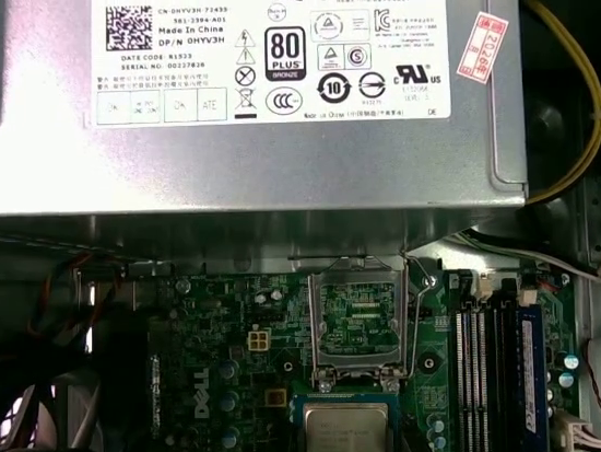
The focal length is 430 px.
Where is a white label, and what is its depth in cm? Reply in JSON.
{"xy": [179, 62], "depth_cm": 9.3}
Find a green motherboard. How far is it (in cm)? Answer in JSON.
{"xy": [230, 347], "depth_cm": 23.1}
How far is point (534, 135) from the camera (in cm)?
24.8
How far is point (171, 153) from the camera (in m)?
0.092
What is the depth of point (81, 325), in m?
0.186
